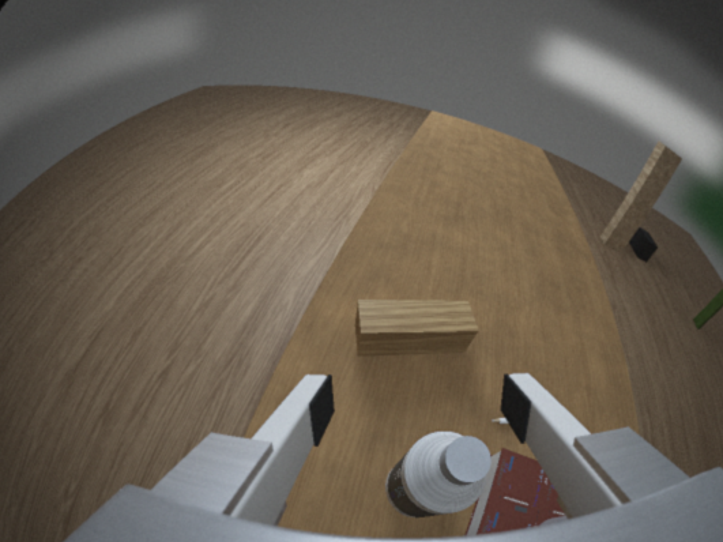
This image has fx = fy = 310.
The distance separating the bottle at x=439, y=475 from the fingertips is 0.076 m.
In the end effector's own frame, reaching pixel x=375, y=296 takes a move of 0.048 m to the left, 0.017 m up and 0.282 m forward.
Comparing distances from the fingertips to pixel x=309, y=335 and to the block at x=413, y=327, the shorter one belongs to the block at x=413, y=327.
